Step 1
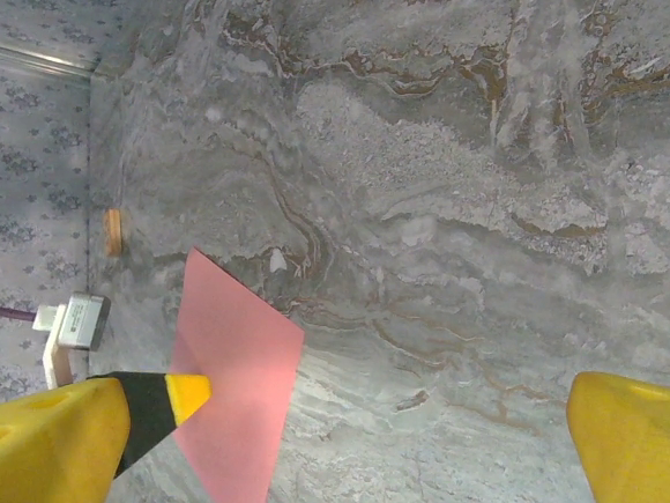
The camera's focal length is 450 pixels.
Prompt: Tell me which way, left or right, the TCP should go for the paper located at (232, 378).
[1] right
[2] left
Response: [2] left

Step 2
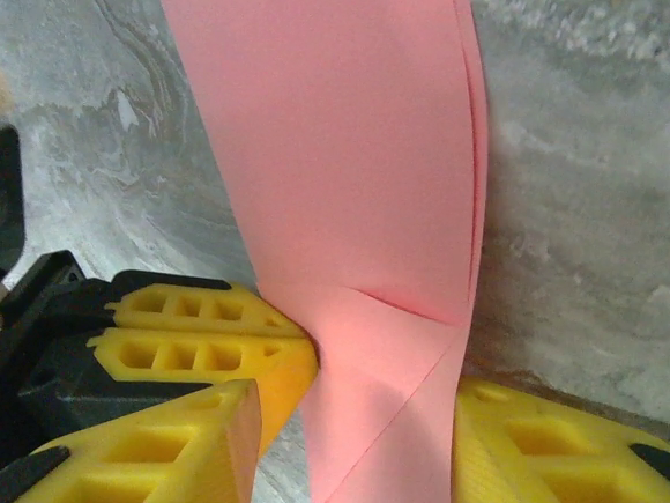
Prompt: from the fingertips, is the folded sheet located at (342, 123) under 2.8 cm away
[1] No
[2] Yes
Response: [1] No

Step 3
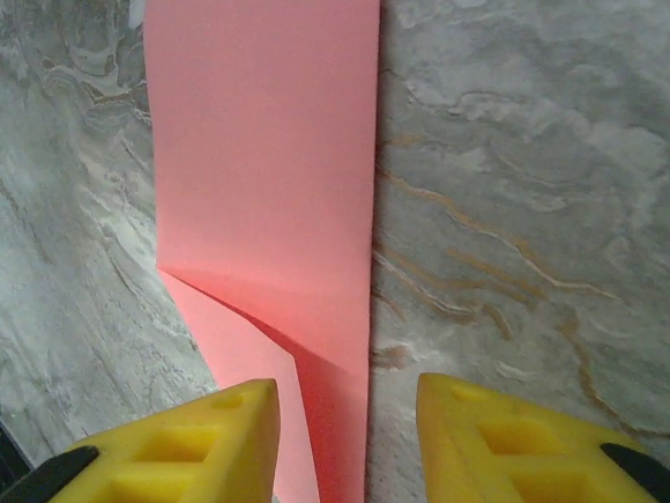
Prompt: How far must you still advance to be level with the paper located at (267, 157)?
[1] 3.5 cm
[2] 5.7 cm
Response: [2] 5.7 cm

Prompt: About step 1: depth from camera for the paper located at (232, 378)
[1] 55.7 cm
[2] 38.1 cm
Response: [2] 38.1 cm

